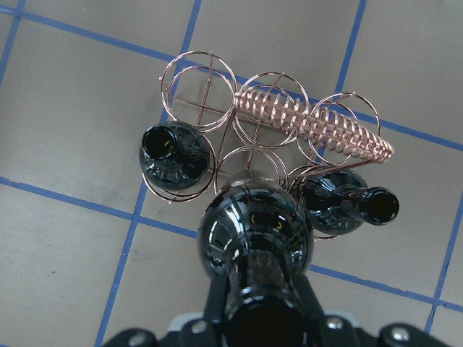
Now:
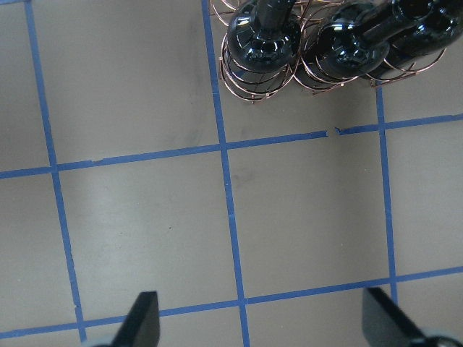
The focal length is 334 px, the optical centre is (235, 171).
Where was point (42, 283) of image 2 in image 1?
out of view
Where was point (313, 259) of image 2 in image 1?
out of view
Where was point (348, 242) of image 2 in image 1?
out of view
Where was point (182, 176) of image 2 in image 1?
[86, 229]
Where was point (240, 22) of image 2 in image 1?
hidden
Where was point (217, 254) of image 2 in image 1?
[86, 316]
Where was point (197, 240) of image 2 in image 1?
[73, 295]
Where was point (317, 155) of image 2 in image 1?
hidden
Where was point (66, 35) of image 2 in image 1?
[38, 61]
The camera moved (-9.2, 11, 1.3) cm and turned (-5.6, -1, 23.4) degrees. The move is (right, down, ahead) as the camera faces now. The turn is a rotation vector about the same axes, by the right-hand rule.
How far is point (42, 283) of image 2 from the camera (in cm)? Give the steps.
Match in image 1: out of view, so can't triangulate
Depth by eye: about 49.8 cm
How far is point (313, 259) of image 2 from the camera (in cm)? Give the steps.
Match in image 1: out of view, so can't triangulate
Depth by eye: about 51.6 cm
